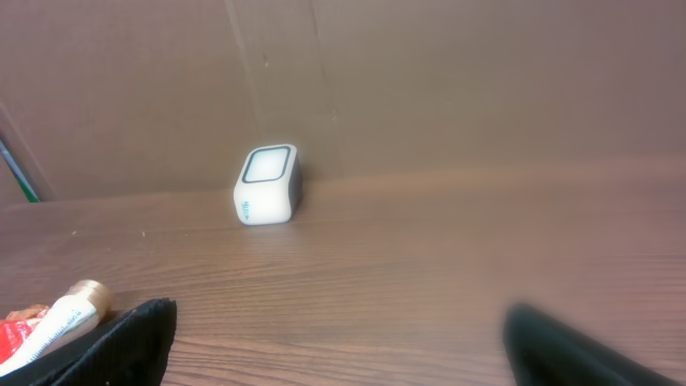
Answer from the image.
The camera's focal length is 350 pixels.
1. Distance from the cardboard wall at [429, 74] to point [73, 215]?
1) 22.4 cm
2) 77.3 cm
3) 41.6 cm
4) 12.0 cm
2
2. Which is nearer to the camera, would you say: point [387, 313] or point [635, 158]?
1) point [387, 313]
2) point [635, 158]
1
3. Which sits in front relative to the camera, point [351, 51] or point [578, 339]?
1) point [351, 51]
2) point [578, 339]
2
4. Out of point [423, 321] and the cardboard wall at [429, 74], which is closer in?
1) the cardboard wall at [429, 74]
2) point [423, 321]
2
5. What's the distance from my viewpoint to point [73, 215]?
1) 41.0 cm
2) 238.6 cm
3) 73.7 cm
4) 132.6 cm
3
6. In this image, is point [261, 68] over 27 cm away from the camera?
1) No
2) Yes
2
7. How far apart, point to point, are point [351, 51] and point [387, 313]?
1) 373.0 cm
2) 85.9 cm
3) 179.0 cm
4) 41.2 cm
4
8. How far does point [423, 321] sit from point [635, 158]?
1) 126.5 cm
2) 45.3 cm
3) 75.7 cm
2
